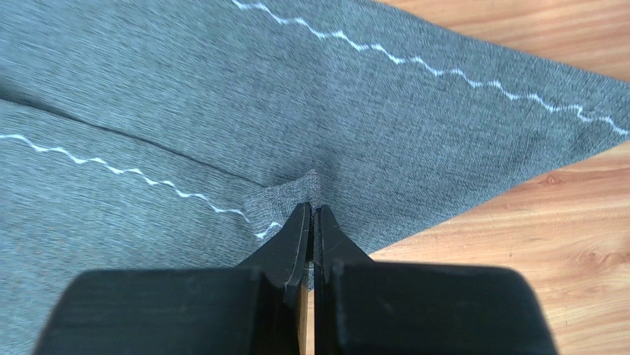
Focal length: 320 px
Prompt: Distance of the point at (x=148, y=305) from the lens?
Response: About 0.032 metres.

Prompt: What's the distance from my viewpoint to the point at (x=135, y=156)?
Response: 0.192 metres, roughly.

Prompt: need distance the point at (x=153, y=202) to the point at (x=127, y=222)
Response: 0.021 metres or so.

